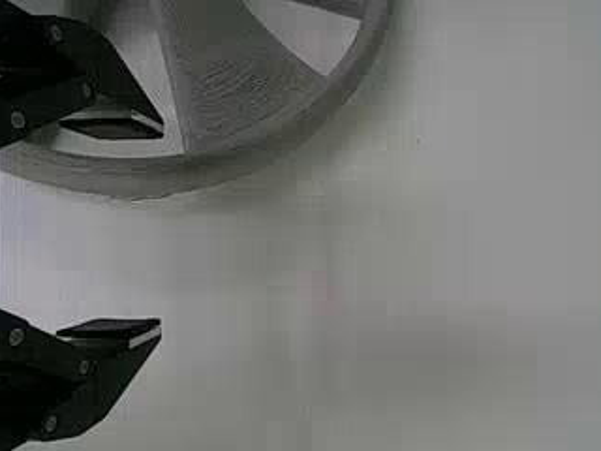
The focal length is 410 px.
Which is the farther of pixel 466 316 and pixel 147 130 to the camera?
pixel 466 316

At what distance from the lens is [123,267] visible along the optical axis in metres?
0.24

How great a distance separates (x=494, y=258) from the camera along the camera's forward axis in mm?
261

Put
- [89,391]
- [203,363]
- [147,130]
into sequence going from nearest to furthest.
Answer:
[89,391], [147,130], [203,363]

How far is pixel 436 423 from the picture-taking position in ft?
0.80

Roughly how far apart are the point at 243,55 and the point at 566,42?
238 mm

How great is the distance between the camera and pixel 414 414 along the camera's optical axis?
0.24 m

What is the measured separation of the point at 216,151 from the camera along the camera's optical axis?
0.658 feet

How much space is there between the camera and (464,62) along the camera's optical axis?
0.27m

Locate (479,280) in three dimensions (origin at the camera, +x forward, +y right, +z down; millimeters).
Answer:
(258, 119, 37)

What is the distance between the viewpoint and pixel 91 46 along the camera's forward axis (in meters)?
0.12

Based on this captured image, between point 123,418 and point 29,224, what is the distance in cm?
11.8

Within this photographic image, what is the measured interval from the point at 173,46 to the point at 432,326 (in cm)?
23.0

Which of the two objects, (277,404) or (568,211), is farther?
(568,211)

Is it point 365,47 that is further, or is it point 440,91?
point 440,91

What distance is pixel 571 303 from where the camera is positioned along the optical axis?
0.26 m

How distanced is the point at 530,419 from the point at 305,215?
0.20 m

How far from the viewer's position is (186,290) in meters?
0.24

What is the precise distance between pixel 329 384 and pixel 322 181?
124 millimetres

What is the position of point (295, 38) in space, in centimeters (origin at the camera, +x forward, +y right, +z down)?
(26.0, -0.2, -11.9)

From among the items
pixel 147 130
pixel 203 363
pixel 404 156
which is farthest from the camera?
pixel 404 156

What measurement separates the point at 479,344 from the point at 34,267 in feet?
0.88

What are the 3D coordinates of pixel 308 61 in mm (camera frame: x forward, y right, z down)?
(259, 6, -105)
